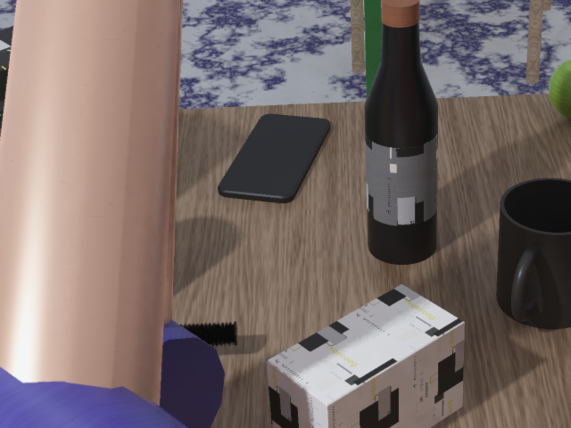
I want the one farther from the camera, the box near column 373, row 368 or the phone near column 275, row 159.

the phone

depth of the mug near column 535, row 253

0.962 m

For the spot at pixel column 345, row 333 and the bottle near column 401, row 144, whose distance to the camera is larger?

the bottle near column 401, row 144

Quick one: depth of the spot at pixel column 136, row 394?

0.493 m

Need depth of the spot at pixel column 554, row 406 from the camera.

0.932 m

